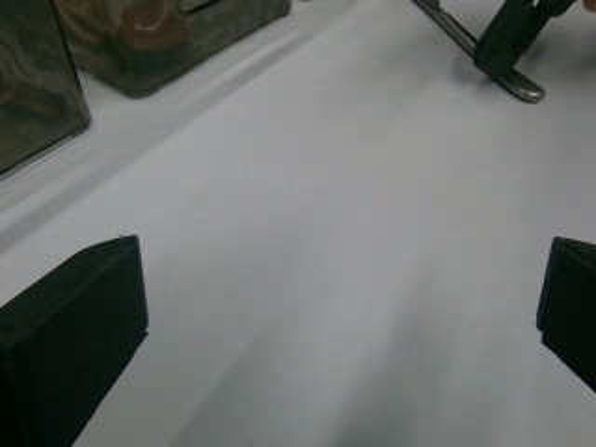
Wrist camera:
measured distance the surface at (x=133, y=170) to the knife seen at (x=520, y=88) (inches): 8.9
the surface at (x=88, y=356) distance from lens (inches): 2.6
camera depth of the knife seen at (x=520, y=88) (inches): 9.6
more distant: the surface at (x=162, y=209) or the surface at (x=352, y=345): surface at (x=162, y=209)
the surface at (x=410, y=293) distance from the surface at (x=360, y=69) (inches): 6.1
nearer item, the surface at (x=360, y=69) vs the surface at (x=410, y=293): surface at (x=410, y=293)
